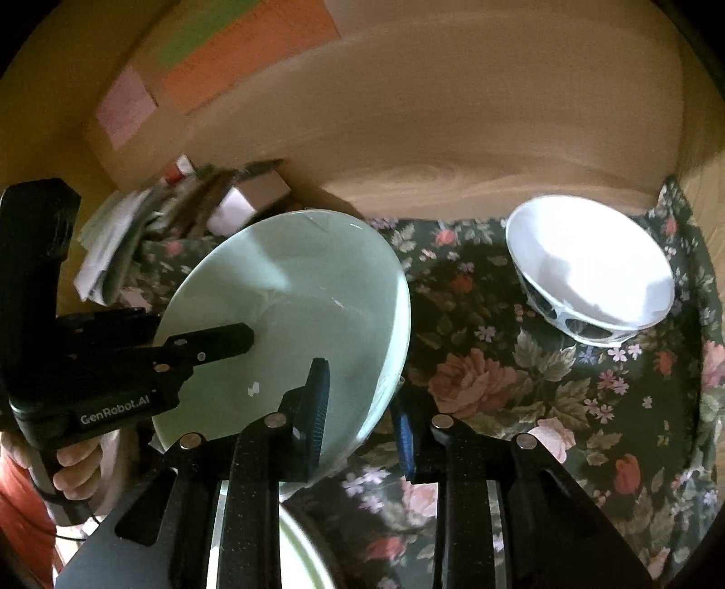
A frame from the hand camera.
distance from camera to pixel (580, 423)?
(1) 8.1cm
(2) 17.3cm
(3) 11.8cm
(3)
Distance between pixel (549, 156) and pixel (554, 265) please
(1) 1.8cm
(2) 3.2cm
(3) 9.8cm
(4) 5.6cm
(3)
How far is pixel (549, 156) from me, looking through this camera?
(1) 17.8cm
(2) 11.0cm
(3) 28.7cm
(1)
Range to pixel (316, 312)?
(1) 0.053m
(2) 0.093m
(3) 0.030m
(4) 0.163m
(4)
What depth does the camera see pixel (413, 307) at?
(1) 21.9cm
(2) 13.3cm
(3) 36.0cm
(1)
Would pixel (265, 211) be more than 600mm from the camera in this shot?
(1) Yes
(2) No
(2)
